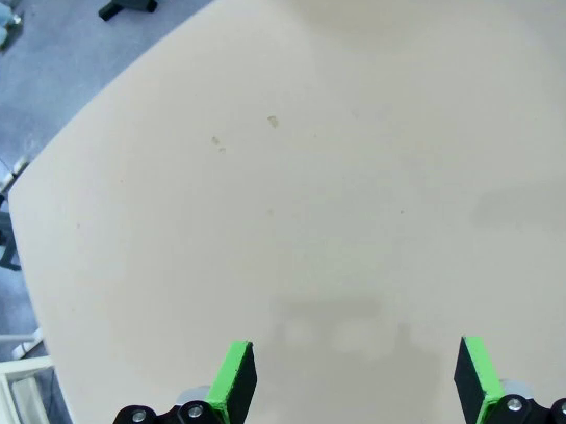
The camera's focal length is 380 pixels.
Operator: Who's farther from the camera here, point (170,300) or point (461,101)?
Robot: Point (170,300) is the farther one.
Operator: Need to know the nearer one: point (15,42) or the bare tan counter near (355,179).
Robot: The bare tan counter near (355,179) is closer to the camera.
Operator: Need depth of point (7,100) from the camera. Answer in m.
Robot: Around 1.949 meters.
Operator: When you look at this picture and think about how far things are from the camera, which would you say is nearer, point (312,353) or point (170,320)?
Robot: Point (312,353), it seems.
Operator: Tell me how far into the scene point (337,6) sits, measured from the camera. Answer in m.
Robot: About 0.333 meters from the camera.
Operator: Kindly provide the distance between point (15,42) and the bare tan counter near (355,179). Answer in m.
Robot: ~3.045 meters
